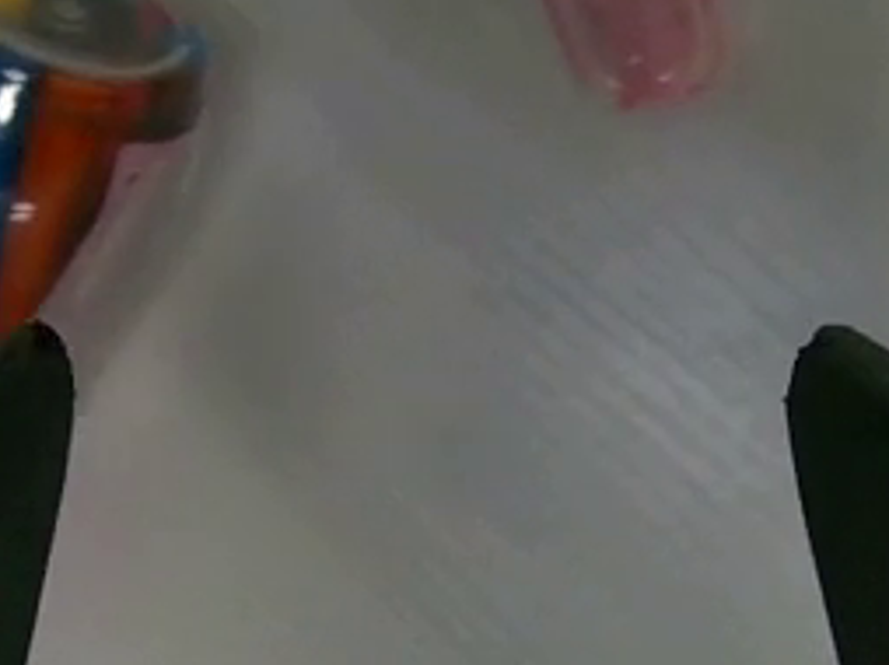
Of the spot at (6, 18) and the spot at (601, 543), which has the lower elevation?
The spot at (601, 543)
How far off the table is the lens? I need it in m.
0.179 meters
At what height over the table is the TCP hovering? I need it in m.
0.051 meters
